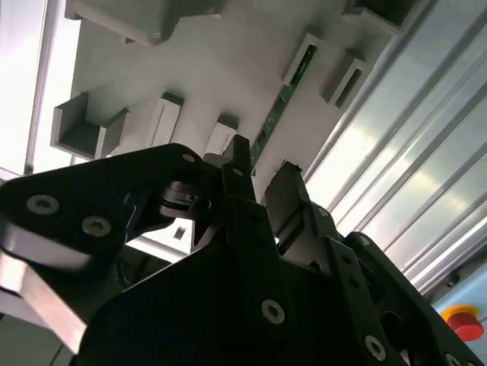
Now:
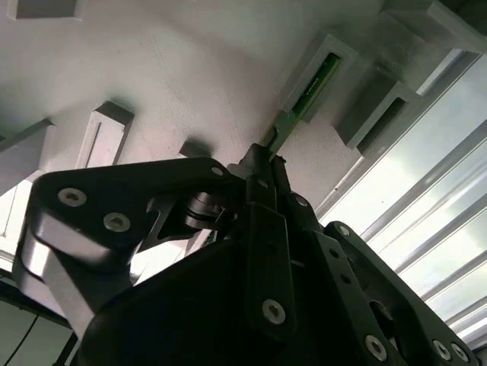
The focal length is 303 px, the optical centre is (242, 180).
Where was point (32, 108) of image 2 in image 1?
[115, 102]
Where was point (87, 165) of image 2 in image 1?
[154, 138]
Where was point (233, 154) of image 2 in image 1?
[255, 123]
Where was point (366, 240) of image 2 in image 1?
[356, 179]
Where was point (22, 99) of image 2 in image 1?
[109, 96]
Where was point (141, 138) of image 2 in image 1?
[189, 115]
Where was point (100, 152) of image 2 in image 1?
[163, 127]
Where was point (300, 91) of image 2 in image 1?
[293, 70]
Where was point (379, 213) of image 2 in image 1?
[362, 156]
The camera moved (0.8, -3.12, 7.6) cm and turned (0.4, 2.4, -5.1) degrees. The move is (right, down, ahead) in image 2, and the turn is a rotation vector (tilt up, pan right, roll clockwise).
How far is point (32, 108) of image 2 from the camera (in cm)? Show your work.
In image 1: (115, 102)
Lens distortion: small
Without the rotation = (115, 102) rotated by (-0.4, -2.4, 5.1) degrees = (108, 91)
Disparity in x = 108 − 32 = 76 px
Pixels from centre = 108 − 242 = -134 px
Depth = (focal length × move right − pixels from centre × move ahead) / disparity = (303 × 0.8 − (-134) × 7.6) / 76 = (242.4 − (-1018.4)) / 76 = 1260.8 / 76 = 16.6 cm
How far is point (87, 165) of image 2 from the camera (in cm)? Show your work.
In image 1: (154, 138)
Lens distortion: small
Without the rotation = (154, 138) rotated by (-0.4, -2.4, 5.1) degrees = (144, 131)
Disparity in x = 144 − 87 = 57 px
Pixels from centre = 144 − 242 = -98 px
Depth = (focal length × move right − pixels from centre × move ahead) / disparity = (303 × 0.8 − (-98) × 7.6) / 57 = (242.4 − (-744.8)) / 57 = 987.2 / 57 = 17.3 cm
